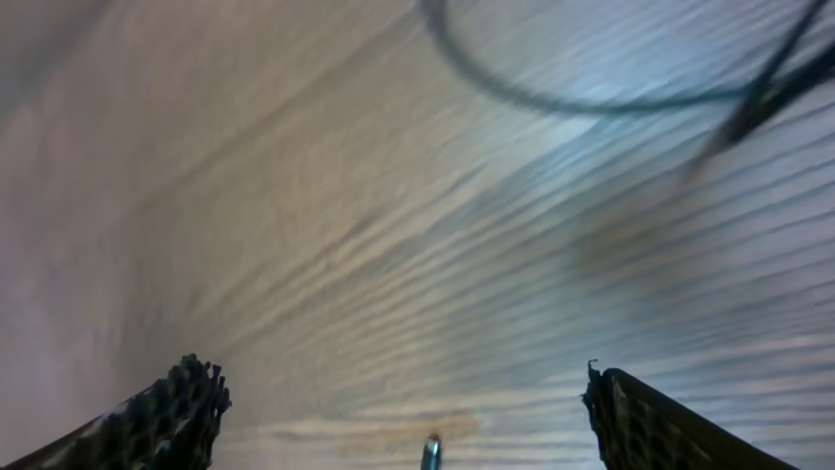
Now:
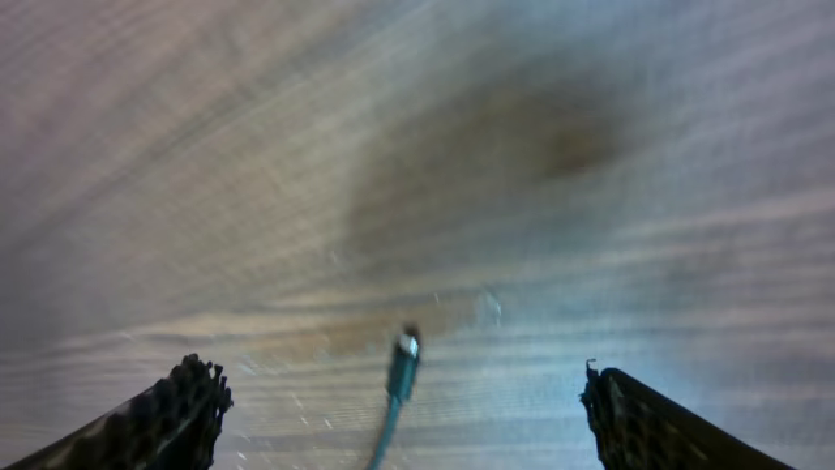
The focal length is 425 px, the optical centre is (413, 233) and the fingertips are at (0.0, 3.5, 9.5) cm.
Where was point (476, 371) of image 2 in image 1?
[480, 467]
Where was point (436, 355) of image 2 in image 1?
[452, 455]
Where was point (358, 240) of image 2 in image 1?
[403, 373]
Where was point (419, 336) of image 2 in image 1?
[440, 440]
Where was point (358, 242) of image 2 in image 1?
[403, 374]
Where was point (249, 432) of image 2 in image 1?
out of view
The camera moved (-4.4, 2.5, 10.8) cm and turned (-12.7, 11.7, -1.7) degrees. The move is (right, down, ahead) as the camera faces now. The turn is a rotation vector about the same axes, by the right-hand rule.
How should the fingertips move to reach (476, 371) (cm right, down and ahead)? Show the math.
In image 1: (480, 467)
Lens distortion: small
Without the rotation = (480, 467) rotated by (12.7, -11.7, 1.7) degrees = (385, 355)
Disparity in x = 385 - 476 = -91 px
Pixels from centre = 385 - 413 = -28 px
Depth = (focal length * move right - pixels from centre * move ahead) / disparity = (425 * (-4.4) - (-28) * 10.8) / (-91) = (-1870 - (-302.4)) / (-91) = -1567.6 / (-91) = 17.2 cm
Right of the camera = (x - centre x) * depth / focal length = (476 - 413) * 17.2 / 425 = 2.5 cm
Down from the camera = (y - centre y) * depth / focal length = (371 - 233) * 17.2 / 425 = 5.6 cm
Offset = (right, down, depth) - fingertips = (2.5, 5.6, 17.2) - (0.0, 3.5, 9.5) = (2.5, 2.1, 7.7) cm
Is that point where the fingertips would close? no
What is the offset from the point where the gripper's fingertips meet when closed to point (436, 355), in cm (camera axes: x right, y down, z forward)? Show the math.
In image 1: (452, 455)
Lens distortion: small
Without the rotation = (452, 455) rotated by (12.7, -11.7, 1.7) degrees = (360, 346)
Disparity in x = 360 - 436 = -76 px
Pixels from centre = 360 - 413 = -53 px
Depth = (focal length * move right - pixels from centre * move ahead) / disparity = (425 * (-4.4) - (-53) * 10.8) / (-76) = (-1870 - (-572.4)) / (-76) = -1297.6 / (-76) = 17.1 cm
Right of the camera = (x - centre x) * depth / focal length = (436 - 413) * 17.1 / 425 = 0.9 cm
Down from the camera = (y - centre y) * depth / focal length = (355 - 233) * 17.1 / 425 = 4.9 cm
Offset = (right, down, depth) - fingertips = (0.9, 4.9, 17.1) - (0.0, 3.5, 9.5) = (0.9, 1.4, 7.6) cm
Is that point where the fingertips would close? no
